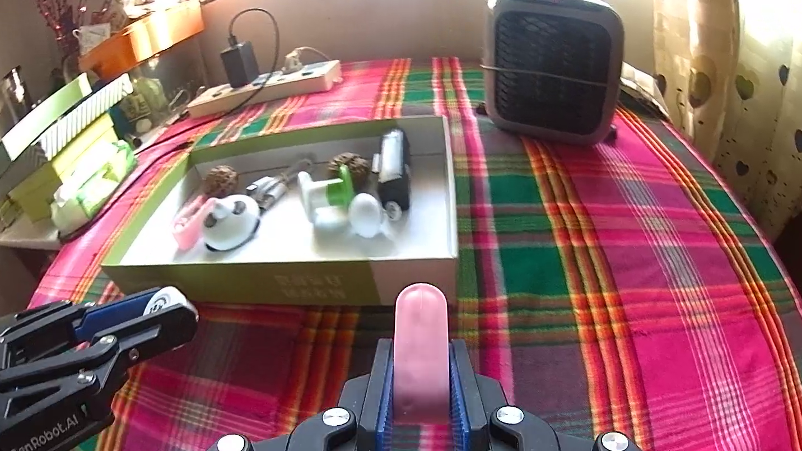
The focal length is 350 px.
**Is the box seen at [290, 263] sitting left or right of the pink clip seen at [421, 384] in the photo?
(a) right (b) left**
(b)

**In the wrist camera's frame, what's the left/right, up/down and forward/back translation from the pink clip seen at [421, 384] to the white ball seen at [365, 212]?
(a) 1.2 inches right; 2.6 inches down; 3.7 inches forward (b) 1.2 inches right; 2.6 inches up; 3.7 inches forward (c) 1.2 inches left; 2.6 inches up; 3.7 inches forward (d) 1.2 inches left; 2.6 inches down; 3.7 inches forward**
(c)

**To get to the box seen at [290, 263], which way along the depth axis does the pink clip seen at [421, 384] move, closer to the camera or farther from it?
(a) closer (b) farther**
(b)

**To get to the box seen at [290, 263], what vertical direction in the photo does the pink clip seen at [421, 384] need to move in?
(a) up (b) down**
(a)

